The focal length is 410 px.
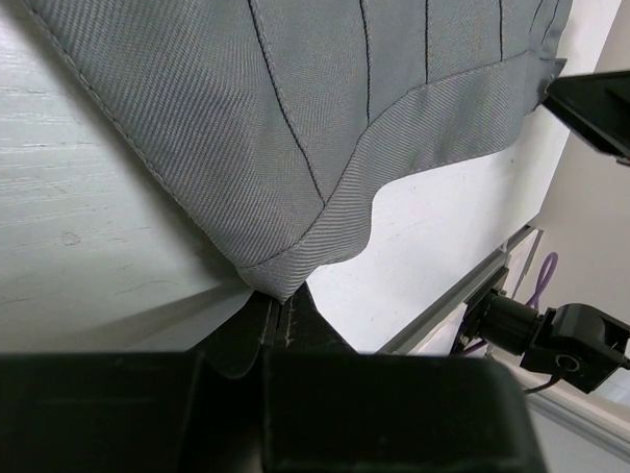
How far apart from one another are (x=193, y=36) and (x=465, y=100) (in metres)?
0.171

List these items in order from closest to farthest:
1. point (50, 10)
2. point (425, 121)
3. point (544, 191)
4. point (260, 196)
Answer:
1. point (50, 10)
2. point (260, 196)
3. point (425, 121)
4. point (544, 191)

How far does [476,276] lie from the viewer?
1.545 ft

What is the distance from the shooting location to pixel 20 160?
74mm

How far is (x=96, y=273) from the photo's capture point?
0.311 ft

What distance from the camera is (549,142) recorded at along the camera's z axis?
1.706ft

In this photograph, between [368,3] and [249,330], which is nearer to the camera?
[249,330]

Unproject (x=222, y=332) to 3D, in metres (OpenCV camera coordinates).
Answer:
(-0.021, 0.022, 0.091)

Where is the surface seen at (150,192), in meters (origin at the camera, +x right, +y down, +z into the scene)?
(-0.040, -0.011, 0.098)

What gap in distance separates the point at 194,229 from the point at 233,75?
4.3 centimetres

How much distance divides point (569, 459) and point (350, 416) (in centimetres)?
83.4

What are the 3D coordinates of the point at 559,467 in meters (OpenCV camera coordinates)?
(0.390, 0.368, 0.658)

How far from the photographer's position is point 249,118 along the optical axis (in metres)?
0.106

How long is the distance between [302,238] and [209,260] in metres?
0.030

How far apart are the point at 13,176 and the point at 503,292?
1.989ft

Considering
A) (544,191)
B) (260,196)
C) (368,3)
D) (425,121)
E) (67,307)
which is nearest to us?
(67,307)

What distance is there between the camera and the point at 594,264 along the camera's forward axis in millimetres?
692

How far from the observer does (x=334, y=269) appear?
7.57 inches

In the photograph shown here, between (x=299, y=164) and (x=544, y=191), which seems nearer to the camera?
(x=299, y=164)

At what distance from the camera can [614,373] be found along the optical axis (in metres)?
0.431

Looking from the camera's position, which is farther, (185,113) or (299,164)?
(299,164)

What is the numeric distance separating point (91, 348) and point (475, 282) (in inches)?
17.07

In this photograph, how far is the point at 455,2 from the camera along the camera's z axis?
181 millimetres
